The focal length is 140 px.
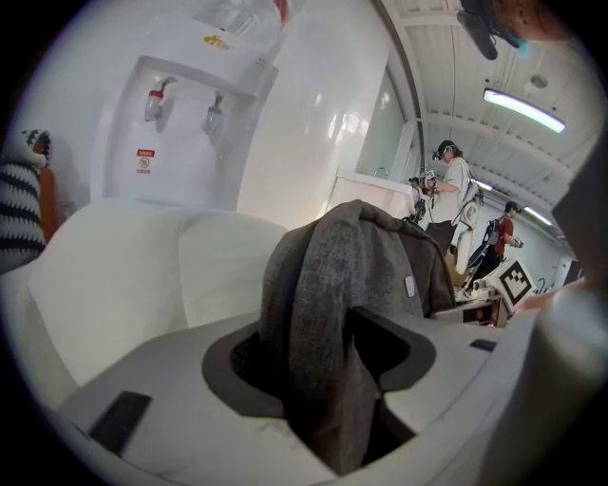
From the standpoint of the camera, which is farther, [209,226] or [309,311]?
[209,226]

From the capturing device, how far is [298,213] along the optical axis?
33.64 inches

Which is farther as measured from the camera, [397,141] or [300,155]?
[397,141]

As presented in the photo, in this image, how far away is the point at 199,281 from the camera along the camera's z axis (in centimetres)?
13.3

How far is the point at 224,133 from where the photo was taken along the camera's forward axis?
211 mm

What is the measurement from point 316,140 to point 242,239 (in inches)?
30.71

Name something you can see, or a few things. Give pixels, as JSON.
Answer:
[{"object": "grey fabric", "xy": [327, 284]}, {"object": "water dispenser", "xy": [185, 133]}]

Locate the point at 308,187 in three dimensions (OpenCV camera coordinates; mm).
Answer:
(-16, -308, 824)

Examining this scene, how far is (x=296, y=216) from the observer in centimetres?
85.8

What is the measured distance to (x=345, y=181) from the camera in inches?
36.46

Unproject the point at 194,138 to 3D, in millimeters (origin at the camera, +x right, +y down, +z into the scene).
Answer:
(-205, -178, 179)

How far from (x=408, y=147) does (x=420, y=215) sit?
1342mm

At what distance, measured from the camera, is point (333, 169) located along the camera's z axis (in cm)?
91.3

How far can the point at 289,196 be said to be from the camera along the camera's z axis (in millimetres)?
753

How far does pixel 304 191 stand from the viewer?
817 millimetres

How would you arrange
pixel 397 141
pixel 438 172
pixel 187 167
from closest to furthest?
1. pixel 187 167
2. pixel 397 141
3. pixel 438 172

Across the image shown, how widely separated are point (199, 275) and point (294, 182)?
0.696 meters

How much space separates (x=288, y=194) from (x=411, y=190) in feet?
2.326
